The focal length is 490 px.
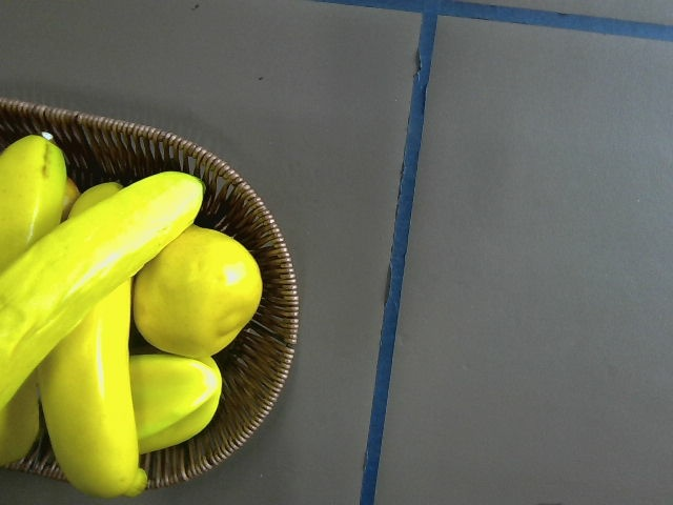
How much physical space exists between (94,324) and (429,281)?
212 millimetres

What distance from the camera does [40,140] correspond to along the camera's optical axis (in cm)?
27.6

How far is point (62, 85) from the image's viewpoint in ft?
1.110

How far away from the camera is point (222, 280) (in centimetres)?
27.5

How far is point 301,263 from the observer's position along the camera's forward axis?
1.126 ft

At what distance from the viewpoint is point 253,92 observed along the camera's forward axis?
0.335 metres

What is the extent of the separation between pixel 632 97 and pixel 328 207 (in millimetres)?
219

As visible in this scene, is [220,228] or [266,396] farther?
[220,228]

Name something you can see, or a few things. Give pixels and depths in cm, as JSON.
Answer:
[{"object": "stubby yellow fruit", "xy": [196, 289], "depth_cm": 26.9}]

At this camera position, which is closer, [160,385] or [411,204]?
[160,385]

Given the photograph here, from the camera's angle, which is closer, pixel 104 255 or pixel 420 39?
pixel 104 255

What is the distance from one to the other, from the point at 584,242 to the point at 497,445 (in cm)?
15.7

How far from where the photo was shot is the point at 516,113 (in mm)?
331

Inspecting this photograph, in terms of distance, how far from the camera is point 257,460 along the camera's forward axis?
35.4cm

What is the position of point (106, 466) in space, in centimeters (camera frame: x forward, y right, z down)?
(24.6, -11.7, 10.9)

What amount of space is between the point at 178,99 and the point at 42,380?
0.650 ft

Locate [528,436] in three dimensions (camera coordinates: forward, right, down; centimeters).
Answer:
(34.8, 13.7, 13.3)

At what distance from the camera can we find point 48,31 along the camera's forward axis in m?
0.336
